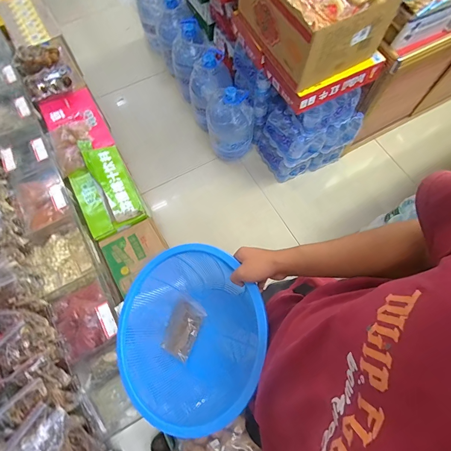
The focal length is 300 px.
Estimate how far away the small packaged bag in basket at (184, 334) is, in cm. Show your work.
Edges: (193, 301), (171, 355)
True size ~ 13.8 cm
Size in pixels = sqrt((193 - 171)**2 + (355 - 301)**2) = 58 px
Depth = focal length * true size / size in pixels = 300 * 13.8 / 58 = 71.4 cm
